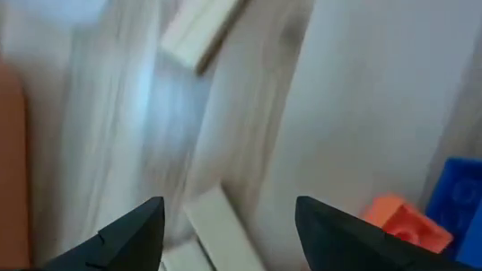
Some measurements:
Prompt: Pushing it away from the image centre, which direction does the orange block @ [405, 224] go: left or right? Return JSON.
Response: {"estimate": "right"}

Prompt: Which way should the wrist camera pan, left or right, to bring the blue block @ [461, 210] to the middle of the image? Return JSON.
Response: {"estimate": "right"}

